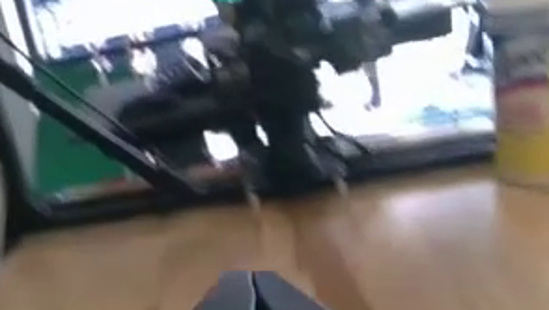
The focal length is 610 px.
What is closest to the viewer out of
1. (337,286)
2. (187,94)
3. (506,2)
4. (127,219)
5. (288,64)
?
(337,286)

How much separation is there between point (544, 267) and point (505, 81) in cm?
22.2

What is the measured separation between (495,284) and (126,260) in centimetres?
36.5

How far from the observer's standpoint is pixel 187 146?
1.050 meters

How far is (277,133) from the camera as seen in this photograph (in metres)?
0.745

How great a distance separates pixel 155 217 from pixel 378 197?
0.896 ft

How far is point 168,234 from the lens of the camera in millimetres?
692

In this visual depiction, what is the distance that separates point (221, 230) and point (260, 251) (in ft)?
0.281

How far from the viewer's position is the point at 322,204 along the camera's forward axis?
706mm

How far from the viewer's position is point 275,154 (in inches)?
29.56

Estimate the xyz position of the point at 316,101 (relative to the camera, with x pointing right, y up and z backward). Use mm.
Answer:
(47, 61, -722)

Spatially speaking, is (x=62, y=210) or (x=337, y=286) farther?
(x=62, y=210)

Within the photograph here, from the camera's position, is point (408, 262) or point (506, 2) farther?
point (506, 2)

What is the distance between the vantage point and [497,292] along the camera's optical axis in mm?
473

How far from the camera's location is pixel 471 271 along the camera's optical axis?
19.93 inches

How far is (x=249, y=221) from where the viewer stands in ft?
2.265

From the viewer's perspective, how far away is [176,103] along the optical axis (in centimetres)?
106.2

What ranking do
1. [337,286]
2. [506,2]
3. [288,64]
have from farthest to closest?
[506,2] → [288,64] → [337,286]

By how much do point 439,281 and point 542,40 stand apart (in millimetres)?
263

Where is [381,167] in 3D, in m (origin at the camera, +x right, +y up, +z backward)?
(0.126, -0.016, -0.747)

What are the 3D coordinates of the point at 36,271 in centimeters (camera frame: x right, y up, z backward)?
(-26.7, -13.1, -64.6)

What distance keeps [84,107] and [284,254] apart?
1.119ft

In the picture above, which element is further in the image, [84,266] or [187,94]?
[187,94]
